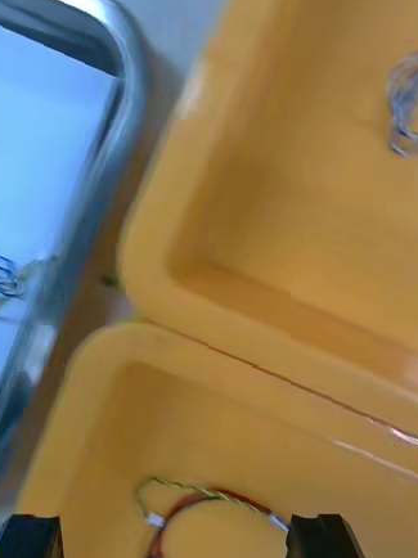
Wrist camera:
How far does the spot at pixel (x=288, y=221) lie from the point of view of this shot?
Roughly 238mm from the viewpoint.
how far apart the spot at pixel (x=21, y=415) and the spot at pixel (x=113, y=31)
Roughly 173mm in a straight line.
For my depth test, please say which of the spot at pixel (x=12, y=184) and the spot at pixel (x=202, y=382) is the farther object.
The spot at pixel (x=12, y=184) is the more distant one.
